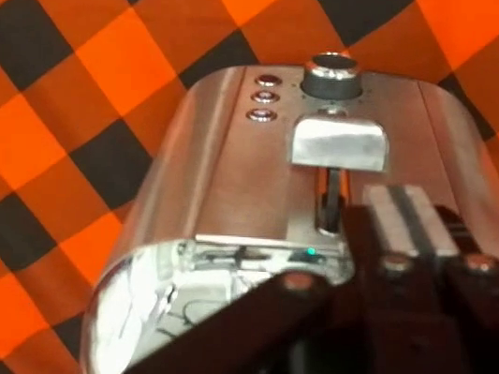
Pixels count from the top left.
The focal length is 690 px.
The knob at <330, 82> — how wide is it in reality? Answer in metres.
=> 0.023 metres
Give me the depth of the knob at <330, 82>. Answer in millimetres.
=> 280 millimetres
